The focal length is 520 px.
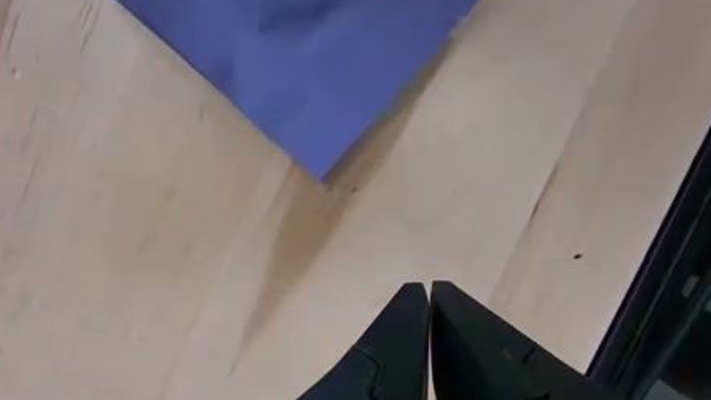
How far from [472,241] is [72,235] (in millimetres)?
124

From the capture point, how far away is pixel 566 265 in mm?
181

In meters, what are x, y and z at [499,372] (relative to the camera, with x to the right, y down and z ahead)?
(0.019, 0.022, 0.065)

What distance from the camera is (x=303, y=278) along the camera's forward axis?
0.547ft

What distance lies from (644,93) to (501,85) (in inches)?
2.16

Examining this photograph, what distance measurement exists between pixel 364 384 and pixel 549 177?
134mm

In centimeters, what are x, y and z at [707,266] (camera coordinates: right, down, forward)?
(13.0, 2.5, 18.0)

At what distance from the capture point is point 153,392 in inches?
6.47

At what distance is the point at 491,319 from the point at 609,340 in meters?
0.133

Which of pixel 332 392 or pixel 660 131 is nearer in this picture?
pixel 332 392

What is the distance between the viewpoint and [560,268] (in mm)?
181

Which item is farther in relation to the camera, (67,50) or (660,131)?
(660,131)

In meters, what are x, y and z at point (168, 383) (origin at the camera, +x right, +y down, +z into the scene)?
(-0.059, 0.058, 0.165)

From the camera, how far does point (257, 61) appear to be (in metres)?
0.154

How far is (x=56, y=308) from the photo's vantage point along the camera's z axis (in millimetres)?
156

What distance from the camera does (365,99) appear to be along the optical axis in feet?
0.526

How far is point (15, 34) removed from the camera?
0.474 ft

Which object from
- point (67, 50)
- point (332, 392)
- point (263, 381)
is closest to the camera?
point (332, 392)

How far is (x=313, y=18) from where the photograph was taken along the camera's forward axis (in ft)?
0.505

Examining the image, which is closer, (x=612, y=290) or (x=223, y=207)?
(x=223, y=207)

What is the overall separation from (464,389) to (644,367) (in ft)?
0.504

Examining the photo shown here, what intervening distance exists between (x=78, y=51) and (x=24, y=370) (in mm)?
95

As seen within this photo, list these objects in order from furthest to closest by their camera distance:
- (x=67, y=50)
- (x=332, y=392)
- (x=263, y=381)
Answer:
(x=263, y=381) → (x=67, y=50) → (x=332, y=392)
